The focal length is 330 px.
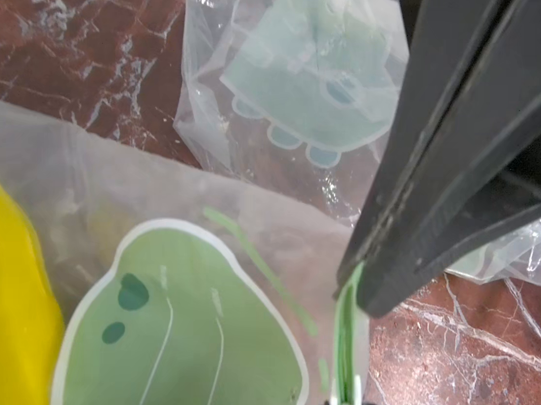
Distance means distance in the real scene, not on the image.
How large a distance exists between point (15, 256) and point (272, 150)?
15.3 centimetres

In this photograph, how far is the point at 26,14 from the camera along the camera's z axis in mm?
286

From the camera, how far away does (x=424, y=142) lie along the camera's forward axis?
6.7 cm

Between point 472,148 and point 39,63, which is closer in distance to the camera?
point 472,148

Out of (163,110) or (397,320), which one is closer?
(397,320)

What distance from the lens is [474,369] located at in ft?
0.626

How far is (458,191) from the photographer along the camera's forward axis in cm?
6.1

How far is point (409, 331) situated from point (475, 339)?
5.4 centimetres

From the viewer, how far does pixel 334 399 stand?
8.2 cm

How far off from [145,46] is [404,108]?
0.867 feet

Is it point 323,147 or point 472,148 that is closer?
point 472,148

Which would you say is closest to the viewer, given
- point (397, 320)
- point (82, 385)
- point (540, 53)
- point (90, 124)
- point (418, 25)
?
point (540, 53)

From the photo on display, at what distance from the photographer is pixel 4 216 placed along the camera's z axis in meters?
0.167

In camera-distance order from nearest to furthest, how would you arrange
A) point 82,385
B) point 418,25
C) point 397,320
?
point 418,25, point 82,385, point 397,320

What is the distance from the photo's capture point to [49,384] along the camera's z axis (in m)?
0.136

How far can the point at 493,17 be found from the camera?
62 mm

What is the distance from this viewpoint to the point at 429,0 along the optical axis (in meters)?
0.072

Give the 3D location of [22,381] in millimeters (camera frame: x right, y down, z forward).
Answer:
(-84, 60, 134)

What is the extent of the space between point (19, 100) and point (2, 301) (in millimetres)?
150

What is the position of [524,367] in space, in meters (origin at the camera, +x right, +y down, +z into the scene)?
(0.181, 0.111, 0.193)

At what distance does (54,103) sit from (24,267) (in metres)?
0.130

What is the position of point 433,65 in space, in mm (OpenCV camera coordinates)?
(36, -28, 68)

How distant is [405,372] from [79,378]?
166mm
